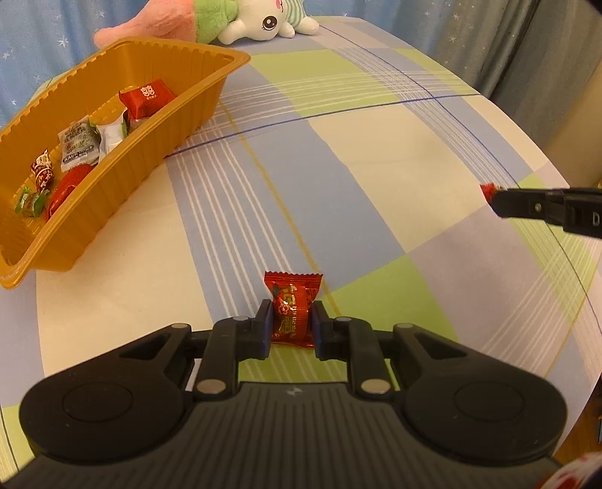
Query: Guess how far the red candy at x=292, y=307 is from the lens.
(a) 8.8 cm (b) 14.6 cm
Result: b
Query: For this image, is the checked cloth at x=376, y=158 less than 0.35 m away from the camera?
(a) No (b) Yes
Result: b
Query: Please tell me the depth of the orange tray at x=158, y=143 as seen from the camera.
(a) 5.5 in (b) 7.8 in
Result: b
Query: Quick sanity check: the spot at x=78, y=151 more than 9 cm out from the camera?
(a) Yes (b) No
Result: a
